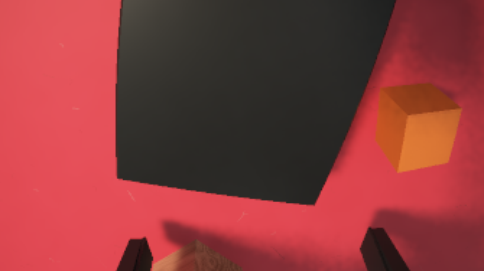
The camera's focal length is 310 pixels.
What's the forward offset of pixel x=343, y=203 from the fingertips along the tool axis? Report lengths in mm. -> 16 millimeters.
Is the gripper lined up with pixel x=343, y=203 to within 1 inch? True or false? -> false
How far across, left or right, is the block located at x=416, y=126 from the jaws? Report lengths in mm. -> 49 millimeters to the right to line up with the block located at x=416, y=126.
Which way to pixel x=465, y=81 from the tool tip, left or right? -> The answer is right.
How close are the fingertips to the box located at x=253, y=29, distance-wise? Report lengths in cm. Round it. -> Estimated at 10 centimeters.
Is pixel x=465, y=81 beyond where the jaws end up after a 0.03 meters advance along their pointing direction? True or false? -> false
